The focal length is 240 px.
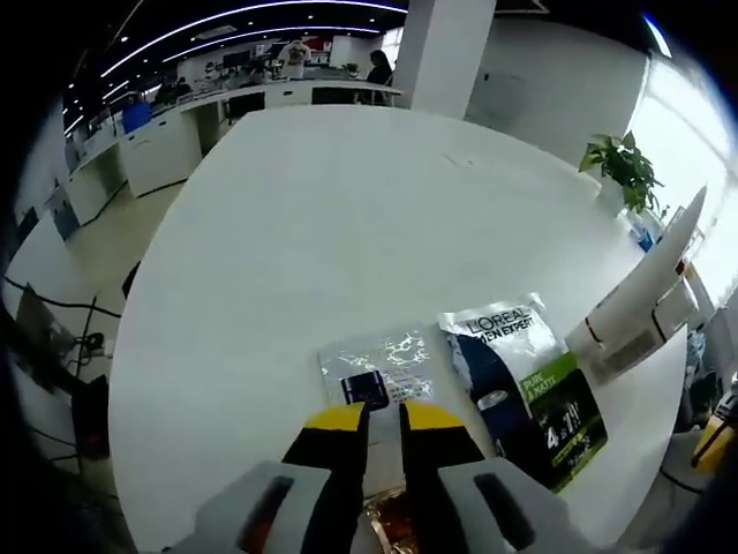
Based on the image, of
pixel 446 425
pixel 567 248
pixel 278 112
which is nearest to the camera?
pixel 446 425

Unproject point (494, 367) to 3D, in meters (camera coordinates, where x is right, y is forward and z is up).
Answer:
(0.074, 0.140, -0.049)

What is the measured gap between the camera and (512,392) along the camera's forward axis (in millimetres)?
129

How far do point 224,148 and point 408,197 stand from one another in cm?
37.5

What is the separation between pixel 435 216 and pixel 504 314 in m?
0.129

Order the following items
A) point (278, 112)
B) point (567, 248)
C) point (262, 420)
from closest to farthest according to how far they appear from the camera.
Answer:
point (262, 420) < point (567, 248) < point (278, 112)

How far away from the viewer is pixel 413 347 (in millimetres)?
149

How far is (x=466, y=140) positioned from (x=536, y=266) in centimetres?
49.6

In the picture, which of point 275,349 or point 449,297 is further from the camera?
point 449,297

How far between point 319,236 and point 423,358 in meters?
0.130

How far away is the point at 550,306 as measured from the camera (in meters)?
0.191

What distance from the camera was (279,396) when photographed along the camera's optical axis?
118 millimetres

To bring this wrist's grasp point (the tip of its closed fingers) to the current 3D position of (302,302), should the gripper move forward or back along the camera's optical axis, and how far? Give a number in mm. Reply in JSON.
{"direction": "forward", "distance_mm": 33}

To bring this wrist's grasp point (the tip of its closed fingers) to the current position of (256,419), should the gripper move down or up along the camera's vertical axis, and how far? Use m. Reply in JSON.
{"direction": "down", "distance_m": 0.019}

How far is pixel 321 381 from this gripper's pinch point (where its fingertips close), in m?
0.031

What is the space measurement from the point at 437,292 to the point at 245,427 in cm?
15.8

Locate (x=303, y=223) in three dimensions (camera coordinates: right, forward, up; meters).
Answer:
(-0.069, 0.209, 0.063)

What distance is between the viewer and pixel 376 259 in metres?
0.192

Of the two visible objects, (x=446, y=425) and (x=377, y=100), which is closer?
(x=446, y=425)

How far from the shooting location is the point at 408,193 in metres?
0.270

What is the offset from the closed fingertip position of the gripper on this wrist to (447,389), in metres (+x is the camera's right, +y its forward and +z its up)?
(0.043, 0.010, -0.008)

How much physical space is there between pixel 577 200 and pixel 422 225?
576mm

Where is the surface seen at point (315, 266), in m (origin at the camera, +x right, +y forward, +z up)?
(-0.049, 0.179, 0.020)

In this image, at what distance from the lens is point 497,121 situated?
2.168 metres

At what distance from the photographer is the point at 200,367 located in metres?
0.116

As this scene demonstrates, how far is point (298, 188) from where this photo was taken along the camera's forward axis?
9.71 inches

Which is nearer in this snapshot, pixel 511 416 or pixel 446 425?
pixel 446 425
